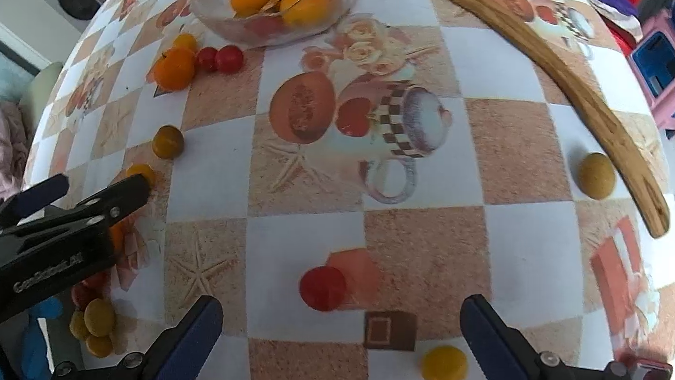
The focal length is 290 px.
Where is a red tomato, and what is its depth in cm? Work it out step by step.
Location: (323, 288)
Edge pixels: (300, 295), (347, 283)
Size in the image = sqrt((347 - 300)^2 + (295 - 283)^2) = 49 px
True size: about 2.4 cm
Distance from the camera = focal length * true size / size in the image = 290 * 2.4 / 49 = 14.2 cm
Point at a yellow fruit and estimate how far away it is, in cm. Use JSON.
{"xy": [444, 366], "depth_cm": 11.2}
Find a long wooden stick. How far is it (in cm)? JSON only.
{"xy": [512, 37], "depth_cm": 14.6}
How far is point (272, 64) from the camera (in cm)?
17.7
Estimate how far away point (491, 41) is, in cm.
15.6
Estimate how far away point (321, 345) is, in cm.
13.5
